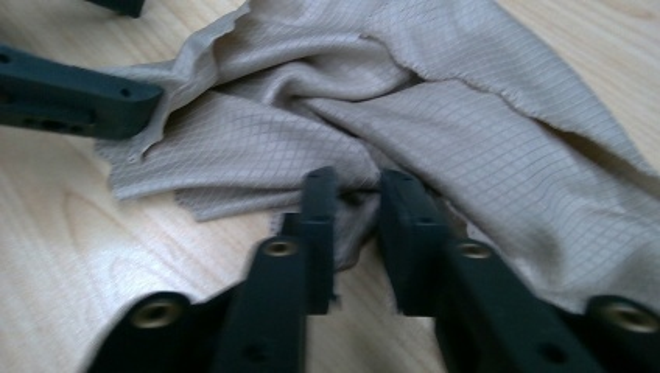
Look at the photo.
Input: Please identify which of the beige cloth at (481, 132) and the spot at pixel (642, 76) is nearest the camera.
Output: The beige cloth at (481, 132).
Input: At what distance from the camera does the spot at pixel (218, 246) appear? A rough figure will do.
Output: 109 mm.
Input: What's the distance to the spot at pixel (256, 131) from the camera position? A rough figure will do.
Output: 93 mm.
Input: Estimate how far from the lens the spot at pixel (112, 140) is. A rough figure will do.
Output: 96 mm.
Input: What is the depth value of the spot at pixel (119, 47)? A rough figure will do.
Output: 138 mm.
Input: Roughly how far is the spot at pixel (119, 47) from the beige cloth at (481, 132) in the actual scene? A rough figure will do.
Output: 142 mm.
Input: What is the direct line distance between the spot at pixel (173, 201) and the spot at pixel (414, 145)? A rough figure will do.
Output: 79 mm.
